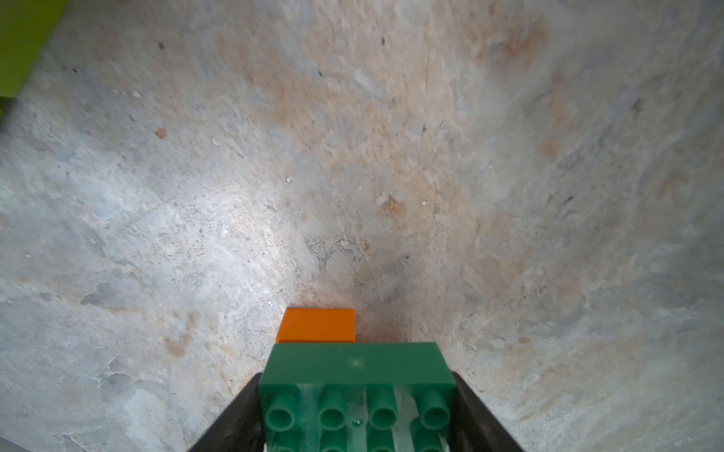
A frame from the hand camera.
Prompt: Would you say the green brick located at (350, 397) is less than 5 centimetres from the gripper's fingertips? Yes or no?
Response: Yes.

